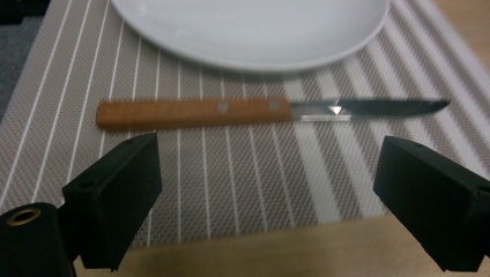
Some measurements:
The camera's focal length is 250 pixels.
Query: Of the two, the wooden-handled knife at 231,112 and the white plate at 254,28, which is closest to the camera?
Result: wooden-handled knife
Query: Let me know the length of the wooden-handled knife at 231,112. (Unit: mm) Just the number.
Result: 204
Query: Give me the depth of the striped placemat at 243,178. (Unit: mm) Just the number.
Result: 126
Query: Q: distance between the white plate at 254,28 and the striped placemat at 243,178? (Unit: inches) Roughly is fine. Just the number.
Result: 4
